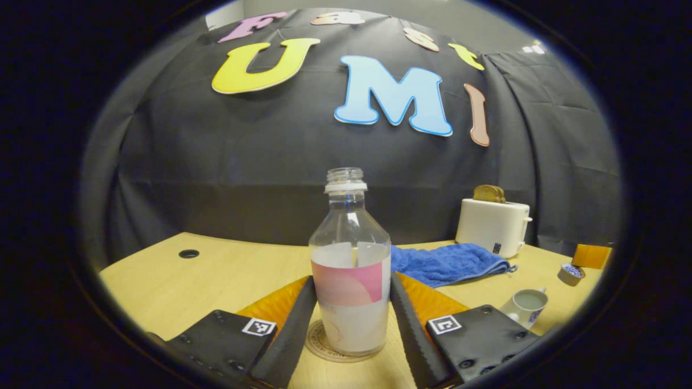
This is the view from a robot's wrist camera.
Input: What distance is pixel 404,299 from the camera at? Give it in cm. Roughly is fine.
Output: Maybe 9 centimetres.
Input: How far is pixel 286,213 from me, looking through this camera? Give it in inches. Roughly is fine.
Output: The camera is 18 inches from pixel 286,213.
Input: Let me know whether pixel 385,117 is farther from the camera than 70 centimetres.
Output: No.
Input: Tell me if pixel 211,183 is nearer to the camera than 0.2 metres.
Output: No.
